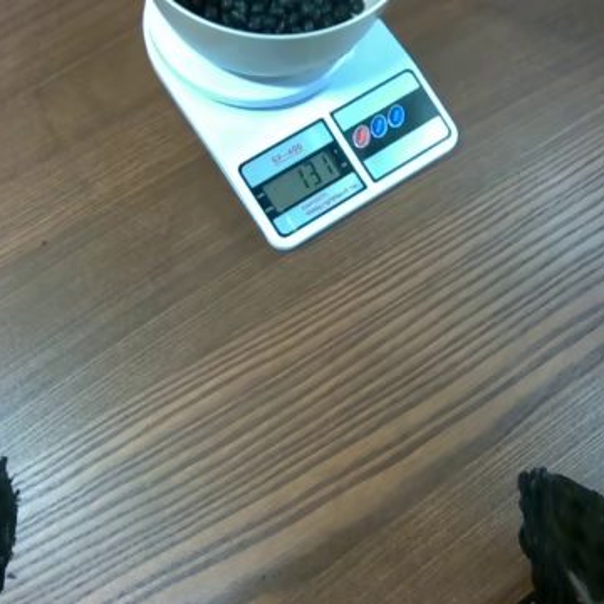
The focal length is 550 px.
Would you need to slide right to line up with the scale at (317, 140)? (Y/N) Y.
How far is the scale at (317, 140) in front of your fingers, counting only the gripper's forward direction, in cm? Close to 29.4 cm.
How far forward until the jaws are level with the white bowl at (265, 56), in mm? About 252 mm along the axis.
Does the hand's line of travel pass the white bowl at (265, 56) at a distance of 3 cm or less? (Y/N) N.
